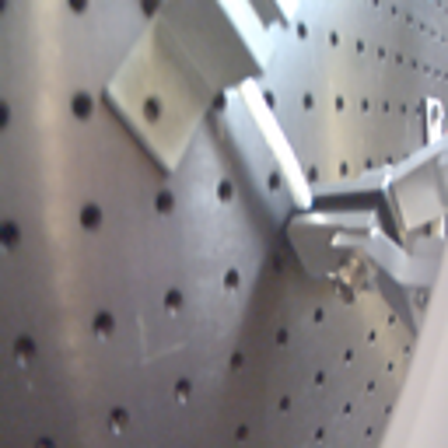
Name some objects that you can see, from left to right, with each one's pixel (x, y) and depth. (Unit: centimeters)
metal bracket: [190, 50]; 11.4 cm
white rod: [285, 155]; 12.8 cm

